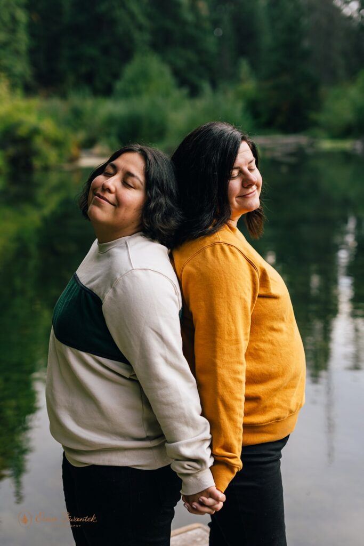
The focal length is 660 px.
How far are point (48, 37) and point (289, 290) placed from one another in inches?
2039

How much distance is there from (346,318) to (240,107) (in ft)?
82.9

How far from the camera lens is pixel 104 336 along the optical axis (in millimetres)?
1647

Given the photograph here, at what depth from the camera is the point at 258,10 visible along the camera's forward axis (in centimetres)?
6812

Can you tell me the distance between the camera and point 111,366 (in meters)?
1.64

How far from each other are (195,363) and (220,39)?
2760 inches

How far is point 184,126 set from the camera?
88.7 feet

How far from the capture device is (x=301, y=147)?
114 ft

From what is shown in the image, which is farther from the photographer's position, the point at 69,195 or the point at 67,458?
the point at 69,195

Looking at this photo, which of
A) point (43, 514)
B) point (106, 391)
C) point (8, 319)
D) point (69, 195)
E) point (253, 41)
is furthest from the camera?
point (253, 41)

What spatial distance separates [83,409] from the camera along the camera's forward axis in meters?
1.68

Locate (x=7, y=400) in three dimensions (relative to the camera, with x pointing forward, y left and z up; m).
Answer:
(4.11, 1.09, -0.79)

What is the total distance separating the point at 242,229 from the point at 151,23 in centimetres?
4975

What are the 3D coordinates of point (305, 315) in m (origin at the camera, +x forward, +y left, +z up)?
(5.68, -1.07, -0.37)

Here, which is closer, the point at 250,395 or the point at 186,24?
the point at 250,395

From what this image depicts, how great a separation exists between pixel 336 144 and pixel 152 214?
35182 mm

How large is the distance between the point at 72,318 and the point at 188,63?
193 ft

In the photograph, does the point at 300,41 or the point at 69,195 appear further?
the point at 300,41

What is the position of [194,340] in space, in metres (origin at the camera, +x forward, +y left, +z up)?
(1.70, -0.03, -0.18)

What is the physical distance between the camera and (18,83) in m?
38.0

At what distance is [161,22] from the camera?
56125 mm

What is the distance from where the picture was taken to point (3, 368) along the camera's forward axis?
4.62 m

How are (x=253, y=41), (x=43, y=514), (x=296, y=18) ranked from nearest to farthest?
(x=43, y=514)
(x=296, y=18)
(x=253, y=41)
